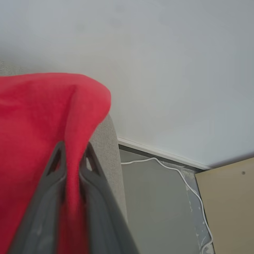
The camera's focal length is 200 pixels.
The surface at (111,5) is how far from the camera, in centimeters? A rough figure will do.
37
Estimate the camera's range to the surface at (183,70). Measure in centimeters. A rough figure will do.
55
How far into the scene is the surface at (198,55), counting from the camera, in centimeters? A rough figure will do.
52
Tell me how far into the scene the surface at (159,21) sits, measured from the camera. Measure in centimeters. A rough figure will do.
43
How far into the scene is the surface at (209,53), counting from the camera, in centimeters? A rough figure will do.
52
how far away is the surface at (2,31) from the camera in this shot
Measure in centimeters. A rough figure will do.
36
